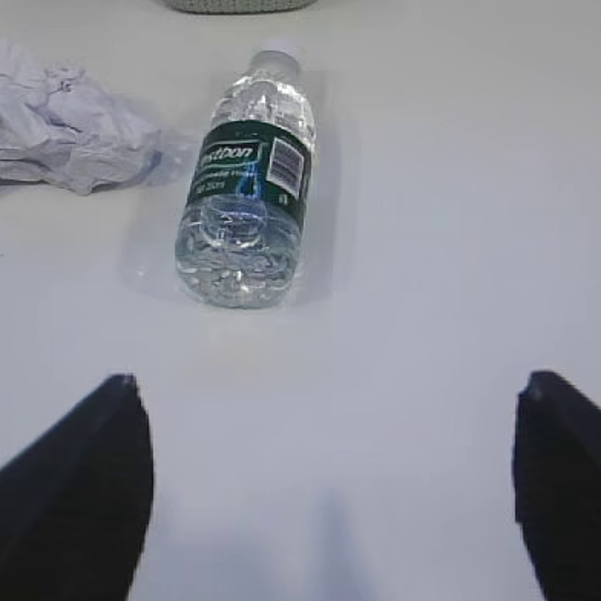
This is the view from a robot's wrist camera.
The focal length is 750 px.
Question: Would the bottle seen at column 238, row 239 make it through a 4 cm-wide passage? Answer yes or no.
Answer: no

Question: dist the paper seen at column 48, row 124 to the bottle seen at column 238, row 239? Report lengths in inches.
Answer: Around 5.8 in.

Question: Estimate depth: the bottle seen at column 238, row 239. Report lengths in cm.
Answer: The bottle seen at column 238, row 239 sits about 35.7 cm away.

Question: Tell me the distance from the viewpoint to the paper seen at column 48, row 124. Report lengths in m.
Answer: Roughly 0.425 m.

